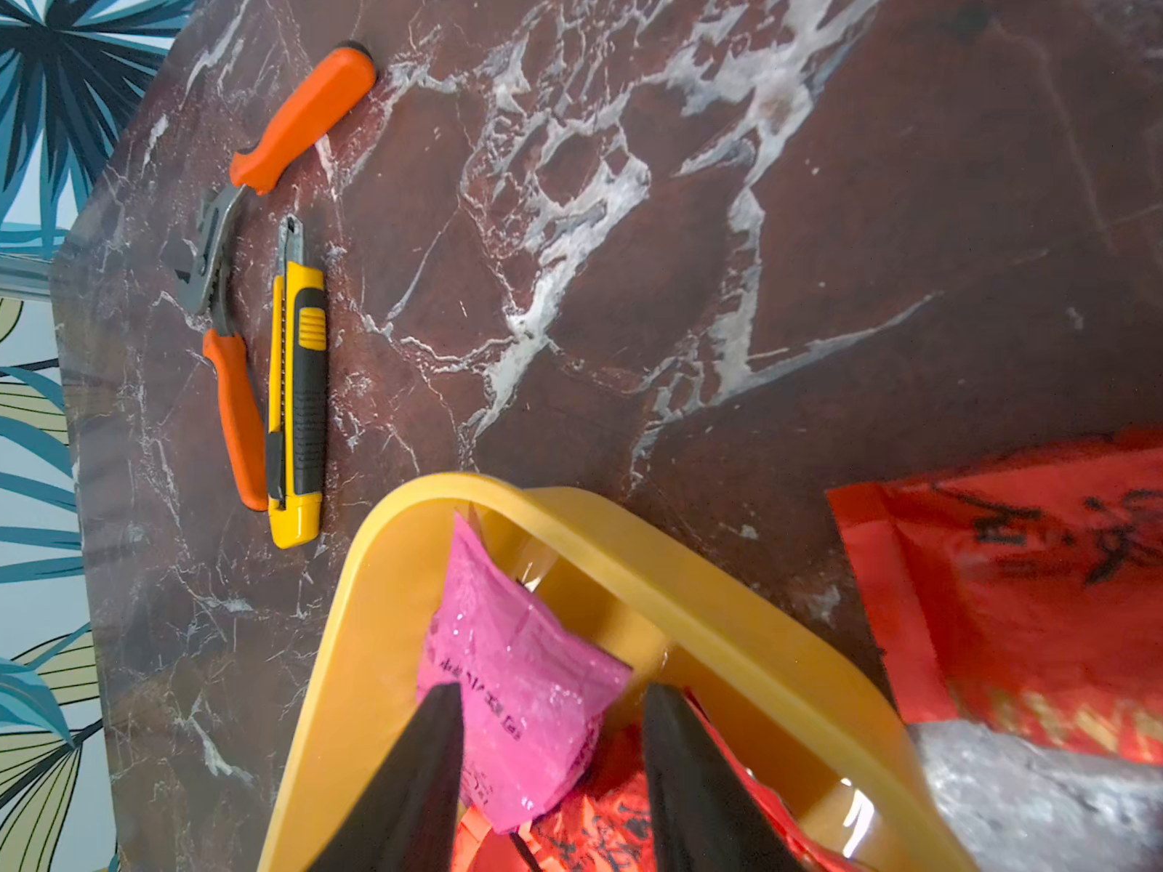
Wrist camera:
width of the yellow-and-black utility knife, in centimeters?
3.1cm.
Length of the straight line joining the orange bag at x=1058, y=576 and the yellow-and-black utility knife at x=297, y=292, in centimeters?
28.1cm.
